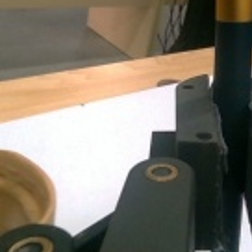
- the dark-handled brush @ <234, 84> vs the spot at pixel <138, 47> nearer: the dark-handled brush @ <234, 84>
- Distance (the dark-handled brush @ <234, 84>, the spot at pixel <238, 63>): 0.5 cm
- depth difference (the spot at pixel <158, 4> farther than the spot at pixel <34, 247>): 181.8 cm
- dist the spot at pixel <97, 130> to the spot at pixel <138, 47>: 176.6 cm
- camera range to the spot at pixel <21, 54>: 203.6 cm
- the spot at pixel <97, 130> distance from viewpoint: 37.1 cm
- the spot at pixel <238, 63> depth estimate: 8.7 cm
